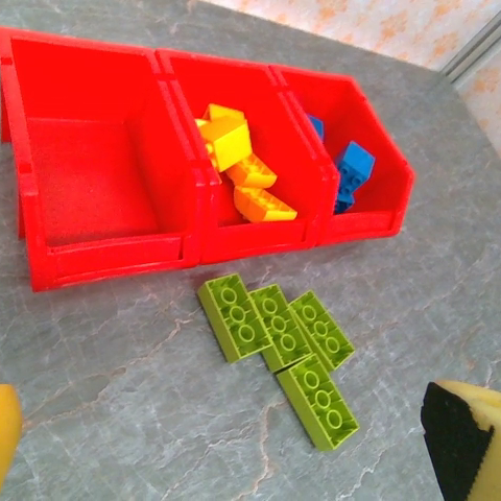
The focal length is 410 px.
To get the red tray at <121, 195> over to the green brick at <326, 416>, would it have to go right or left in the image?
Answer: Right.
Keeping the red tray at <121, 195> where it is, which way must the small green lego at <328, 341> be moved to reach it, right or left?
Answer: Left.
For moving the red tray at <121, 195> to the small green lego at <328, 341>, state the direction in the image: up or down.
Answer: Down.
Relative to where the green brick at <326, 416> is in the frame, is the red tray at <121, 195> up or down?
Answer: Up.
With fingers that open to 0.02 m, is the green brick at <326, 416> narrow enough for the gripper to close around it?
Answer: No.
